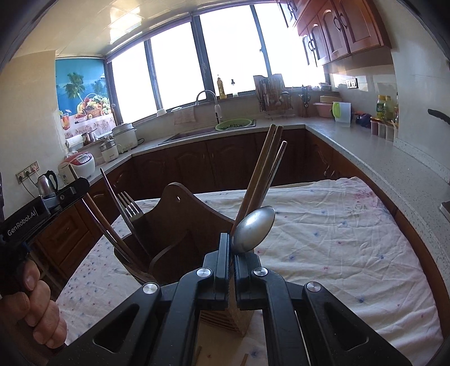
Operator: If this photo were printed mirror-reversed across a two-page spread, which page would the table cloth at (337, 239) be on, right or left?
Robot: left
Operator: Is it false that the table cloth at (337, 239) sits right of the photo's centre?
Robot: no
